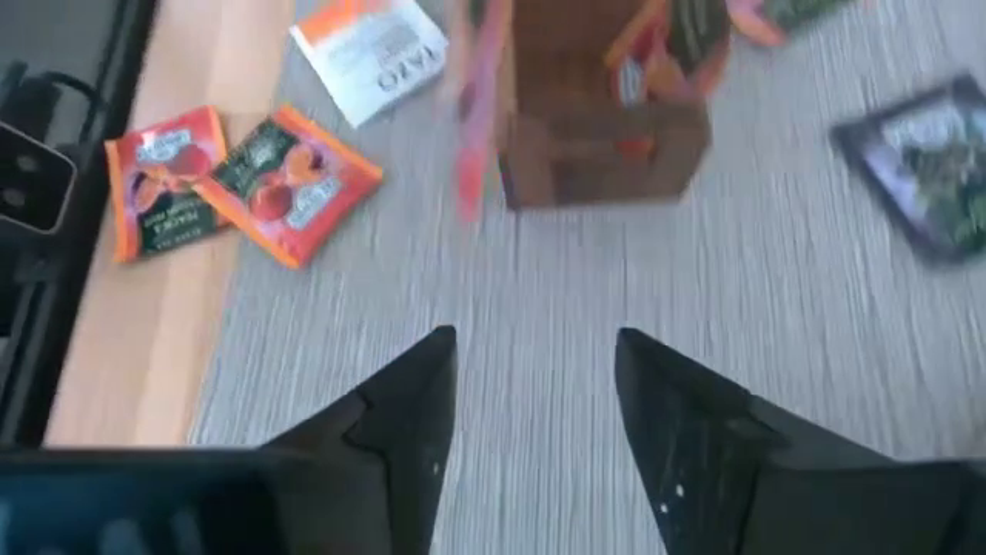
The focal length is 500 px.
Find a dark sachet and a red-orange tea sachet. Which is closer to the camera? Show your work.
Dark sachet: pixel (912, 145), depth ≈ 21.4 cm
Red-orange tea sachet: pixel (293, 179), depth ≈ 24.6 cm
Comparison: 21.4 < 24.6
Answer: dark sachet
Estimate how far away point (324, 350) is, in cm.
22.2
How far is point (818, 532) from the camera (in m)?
0.050
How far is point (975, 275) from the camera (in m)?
0.199
